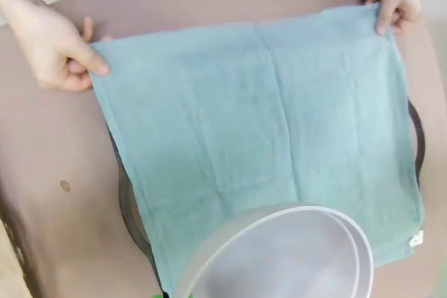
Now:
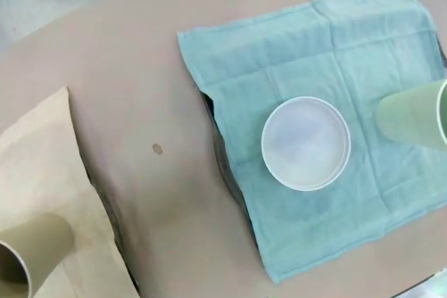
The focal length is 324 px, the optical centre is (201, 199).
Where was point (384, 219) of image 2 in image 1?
hidden
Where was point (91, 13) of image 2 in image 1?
[11, 31]
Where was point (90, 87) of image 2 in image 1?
[4, 115]
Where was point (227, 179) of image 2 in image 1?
[131, 230]
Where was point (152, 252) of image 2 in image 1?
[61, 290]
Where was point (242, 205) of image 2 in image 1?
[148, 257]
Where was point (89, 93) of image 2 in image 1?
[3, 121]
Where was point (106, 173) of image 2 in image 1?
[17, 207]
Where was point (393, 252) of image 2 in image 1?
out of view
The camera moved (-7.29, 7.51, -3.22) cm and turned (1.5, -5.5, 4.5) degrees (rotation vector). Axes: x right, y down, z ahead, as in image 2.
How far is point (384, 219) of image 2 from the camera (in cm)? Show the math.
Match in image 1: hidden, so can't triangulate
Depth ≈ 42.0 cm
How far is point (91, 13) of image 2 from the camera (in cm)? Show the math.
Match in image 1: (11, 31)
Lens distortion: too large to triangulate
Depth ≈ 39.3 cm
